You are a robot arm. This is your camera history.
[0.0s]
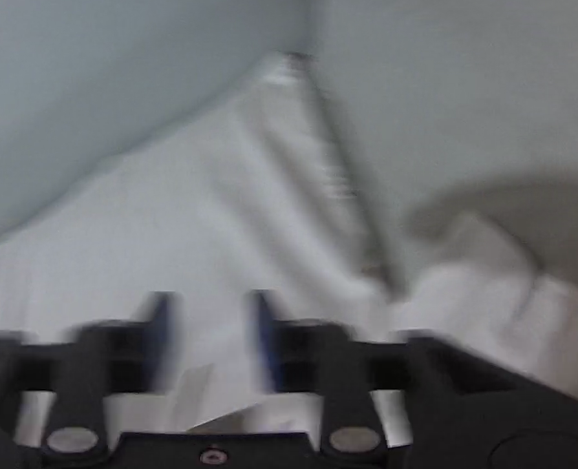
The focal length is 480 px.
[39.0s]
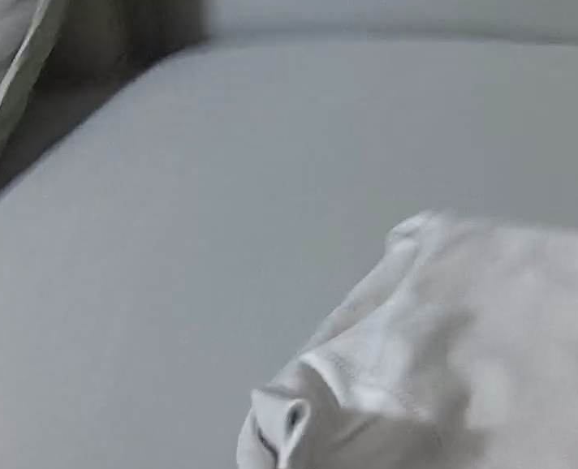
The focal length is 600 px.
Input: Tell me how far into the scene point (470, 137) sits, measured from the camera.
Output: About 372 millimetres
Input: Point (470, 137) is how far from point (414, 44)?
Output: About 164 millimetres
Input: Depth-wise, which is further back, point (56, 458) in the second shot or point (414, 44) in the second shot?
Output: Point (414, 44) in the second shot
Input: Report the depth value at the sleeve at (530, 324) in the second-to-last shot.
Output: About 192 millimetres
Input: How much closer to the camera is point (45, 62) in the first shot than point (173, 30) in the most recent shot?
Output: 255 millimetres
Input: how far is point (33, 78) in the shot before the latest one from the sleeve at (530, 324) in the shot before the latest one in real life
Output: About 509 millimetres
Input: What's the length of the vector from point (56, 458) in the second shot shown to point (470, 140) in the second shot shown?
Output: About 297 millimetres
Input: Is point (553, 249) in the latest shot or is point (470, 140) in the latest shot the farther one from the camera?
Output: Point (470, 140) in the latest shot
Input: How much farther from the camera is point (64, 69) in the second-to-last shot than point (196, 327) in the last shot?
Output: 159 millimetres
